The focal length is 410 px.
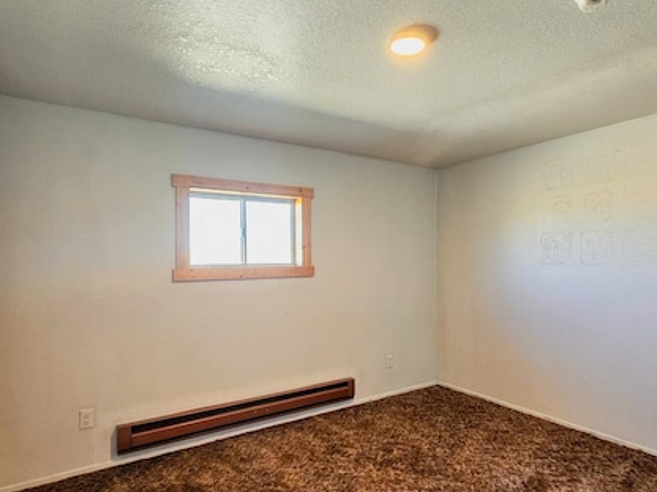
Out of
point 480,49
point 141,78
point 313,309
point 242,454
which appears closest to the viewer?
point 480,49

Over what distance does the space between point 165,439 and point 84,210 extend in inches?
63.4

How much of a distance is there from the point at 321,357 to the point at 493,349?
162cm

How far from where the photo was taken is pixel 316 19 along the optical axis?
1.75 metres

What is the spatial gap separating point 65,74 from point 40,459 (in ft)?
7.34

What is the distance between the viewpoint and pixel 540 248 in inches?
131

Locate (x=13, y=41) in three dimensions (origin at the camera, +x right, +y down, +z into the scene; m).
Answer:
(-1.36, -0.89, 2.07)

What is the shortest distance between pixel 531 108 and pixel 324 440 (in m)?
2.75

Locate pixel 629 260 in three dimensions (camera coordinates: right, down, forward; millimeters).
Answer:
(2180, 109, 2721)

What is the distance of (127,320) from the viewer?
295 centimetres

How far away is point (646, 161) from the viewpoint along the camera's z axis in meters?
2.64

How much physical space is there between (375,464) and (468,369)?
1746 mm

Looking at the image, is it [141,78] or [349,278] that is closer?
[141,78]

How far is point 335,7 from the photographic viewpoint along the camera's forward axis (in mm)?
1655

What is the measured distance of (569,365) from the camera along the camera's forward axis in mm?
3062

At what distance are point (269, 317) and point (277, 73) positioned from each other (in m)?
1.92

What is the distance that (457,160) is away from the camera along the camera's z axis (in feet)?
13.1

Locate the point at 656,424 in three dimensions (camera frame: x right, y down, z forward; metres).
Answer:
(2.26, 1.23, 2.50)

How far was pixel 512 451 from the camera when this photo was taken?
2.68 meters

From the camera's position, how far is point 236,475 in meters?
2.61

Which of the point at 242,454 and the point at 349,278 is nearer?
the point at 242,454

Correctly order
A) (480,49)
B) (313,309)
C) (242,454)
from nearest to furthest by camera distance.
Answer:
(480,49)
(242,454)
(313,309)

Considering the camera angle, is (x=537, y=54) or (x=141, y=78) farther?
(x=141, y=78)
